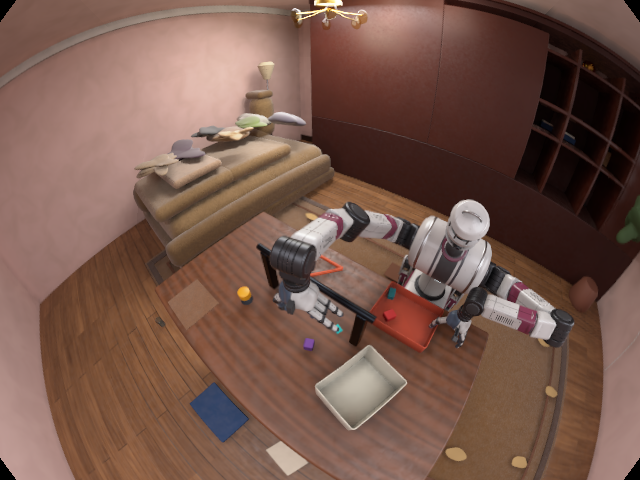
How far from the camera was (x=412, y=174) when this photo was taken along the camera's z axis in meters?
2.681

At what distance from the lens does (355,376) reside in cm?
70.2

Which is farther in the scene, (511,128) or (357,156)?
(357,156)

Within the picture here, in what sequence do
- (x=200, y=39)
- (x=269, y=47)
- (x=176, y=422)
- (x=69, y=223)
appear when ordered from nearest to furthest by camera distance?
(x=176, y=422), (x=69, y=223), (x=200, y=39), (x=269, y=47)

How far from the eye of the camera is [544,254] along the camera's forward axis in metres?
1.900

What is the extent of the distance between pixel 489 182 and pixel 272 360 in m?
2.660

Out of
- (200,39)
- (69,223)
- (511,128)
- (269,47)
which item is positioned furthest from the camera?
(269,47)

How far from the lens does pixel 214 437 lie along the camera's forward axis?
1004mm

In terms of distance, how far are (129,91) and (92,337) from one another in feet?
9.094

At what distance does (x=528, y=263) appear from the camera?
2031mm

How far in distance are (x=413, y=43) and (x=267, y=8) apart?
2556 mm

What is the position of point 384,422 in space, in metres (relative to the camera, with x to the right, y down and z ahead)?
(0.209, 0.593, 0.575)

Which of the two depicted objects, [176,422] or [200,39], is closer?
[176,422]

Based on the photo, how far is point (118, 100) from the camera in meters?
1.674

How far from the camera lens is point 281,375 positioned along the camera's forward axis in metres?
0.709

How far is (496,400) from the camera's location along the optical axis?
41.75 inches

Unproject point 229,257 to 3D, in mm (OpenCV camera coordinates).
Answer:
(-459, 89, 1120)

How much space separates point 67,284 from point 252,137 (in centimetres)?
331.4

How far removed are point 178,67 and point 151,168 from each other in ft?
5.385

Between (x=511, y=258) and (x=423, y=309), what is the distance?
2199 millimetres

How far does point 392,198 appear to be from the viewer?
2934 mm

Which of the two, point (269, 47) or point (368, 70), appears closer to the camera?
point (368, 70)

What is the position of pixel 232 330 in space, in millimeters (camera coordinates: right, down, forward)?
(-346, 358, 831)
